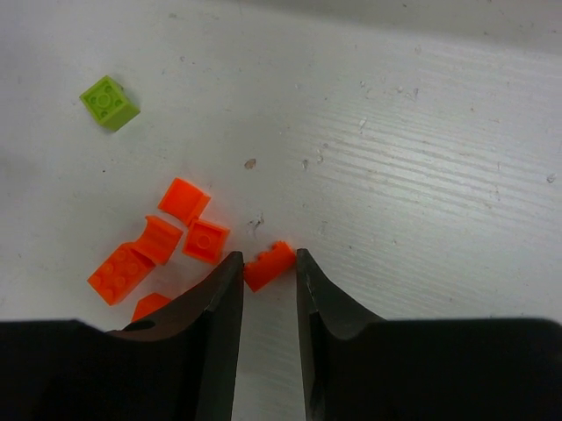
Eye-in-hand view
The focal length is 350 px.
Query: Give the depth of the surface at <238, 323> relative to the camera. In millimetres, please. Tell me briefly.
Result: That's 120 mm.
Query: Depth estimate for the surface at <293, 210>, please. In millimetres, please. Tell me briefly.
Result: Looks like 154 mm.
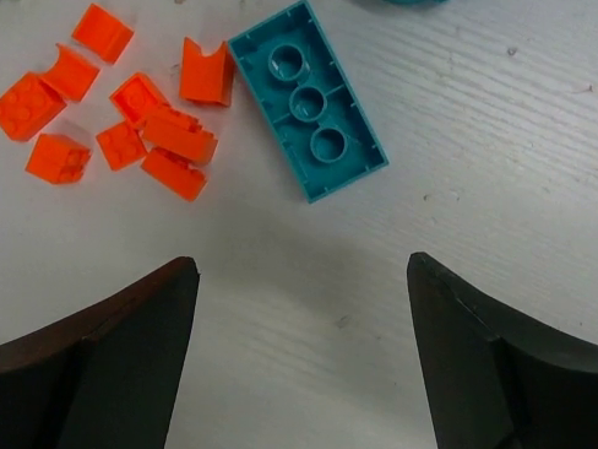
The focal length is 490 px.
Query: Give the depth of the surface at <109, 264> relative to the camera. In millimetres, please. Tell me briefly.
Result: That's 206 mm.
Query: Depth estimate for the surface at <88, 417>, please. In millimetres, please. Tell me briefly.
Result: Looks like 82 mm.
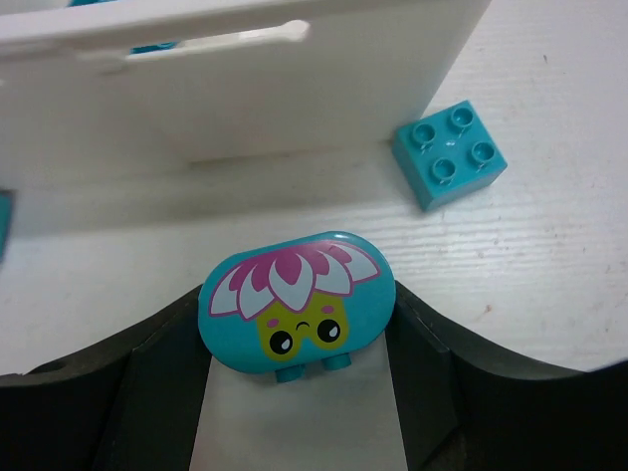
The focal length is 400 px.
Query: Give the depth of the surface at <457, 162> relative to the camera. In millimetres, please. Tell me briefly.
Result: That's 149 mm.
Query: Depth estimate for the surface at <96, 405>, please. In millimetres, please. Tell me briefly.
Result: Looks like 65 mm.
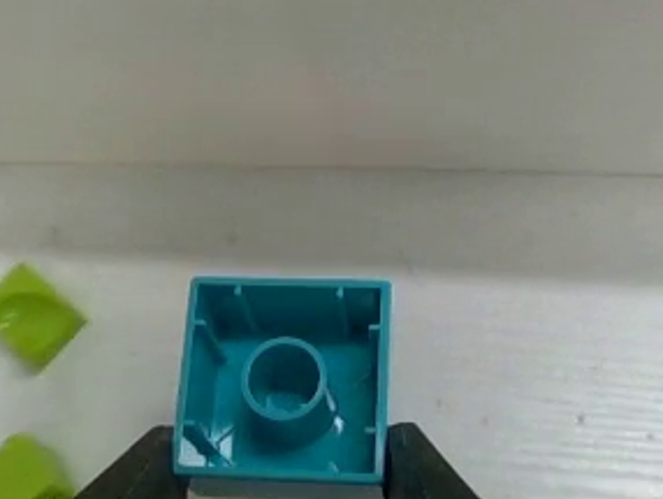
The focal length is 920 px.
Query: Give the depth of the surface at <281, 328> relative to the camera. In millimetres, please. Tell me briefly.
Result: That's 144 mm.
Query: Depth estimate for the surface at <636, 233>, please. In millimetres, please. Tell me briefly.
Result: Looks like 193 mm.
